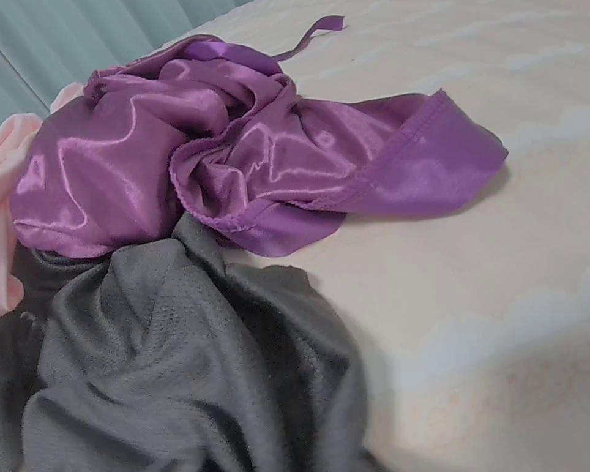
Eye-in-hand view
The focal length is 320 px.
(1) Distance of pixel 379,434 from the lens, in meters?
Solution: 0.075
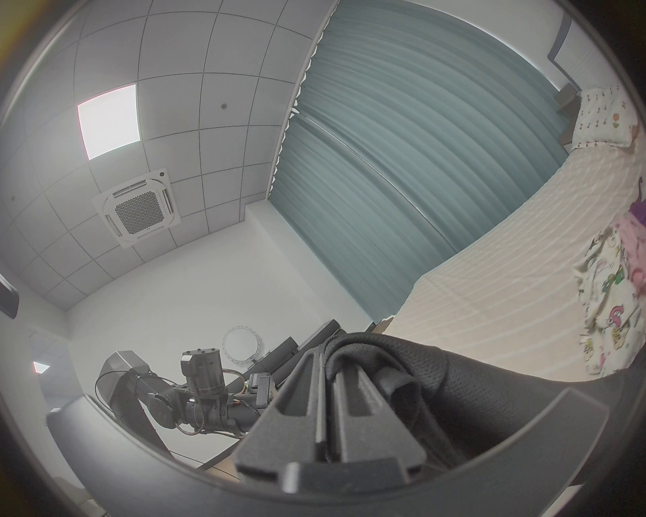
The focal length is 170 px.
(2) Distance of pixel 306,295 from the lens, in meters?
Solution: 2.668
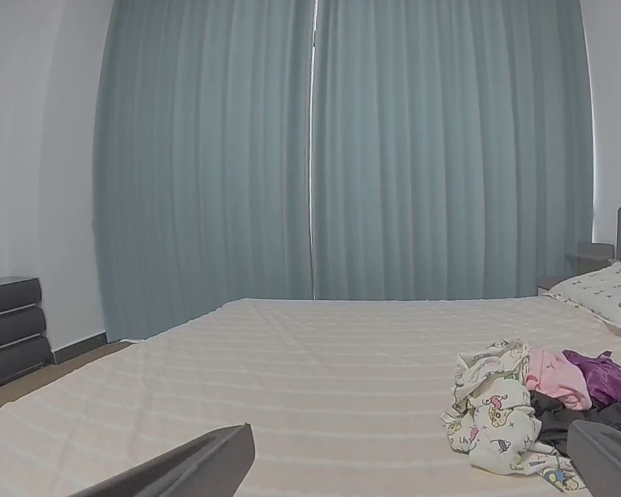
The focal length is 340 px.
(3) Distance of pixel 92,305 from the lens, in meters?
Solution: 2.416
